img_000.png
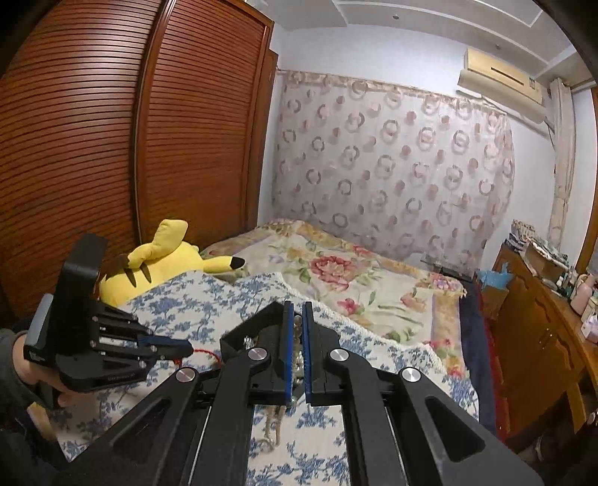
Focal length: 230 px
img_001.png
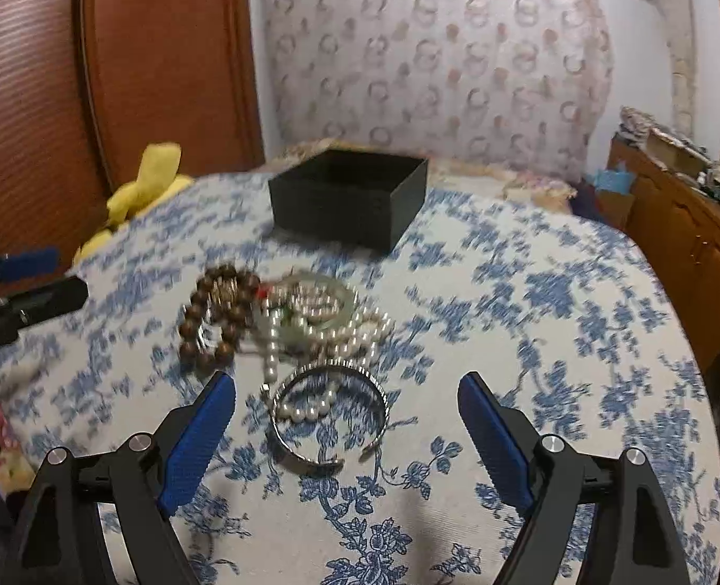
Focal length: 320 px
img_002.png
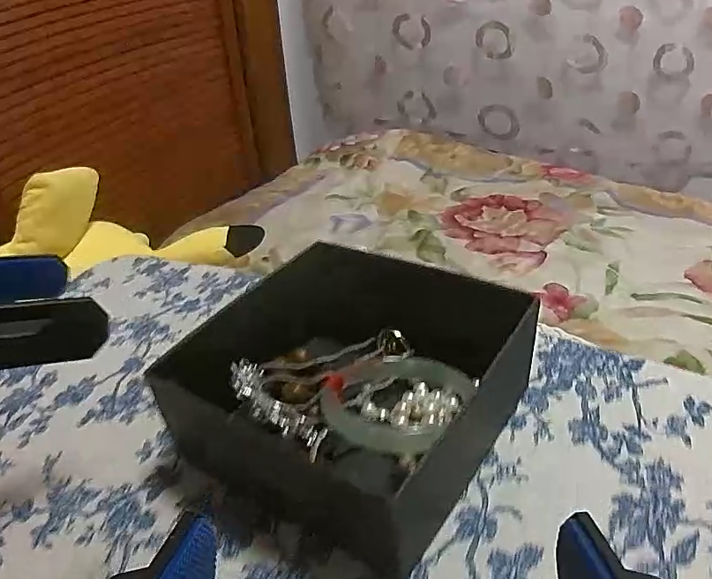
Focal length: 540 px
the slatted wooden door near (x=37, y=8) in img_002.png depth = 0.743 meters.
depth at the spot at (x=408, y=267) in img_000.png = 1.281 meters.
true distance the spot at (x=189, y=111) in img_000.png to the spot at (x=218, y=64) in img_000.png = 0.298 meters.
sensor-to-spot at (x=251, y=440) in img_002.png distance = 0.184 meters.
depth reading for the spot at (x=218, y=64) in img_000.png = 0.785 meters.
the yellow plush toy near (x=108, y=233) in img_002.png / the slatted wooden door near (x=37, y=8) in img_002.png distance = 0.485 meters.
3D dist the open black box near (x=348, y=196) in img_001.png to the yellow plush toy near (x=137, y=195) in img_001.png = 0.577 meters.
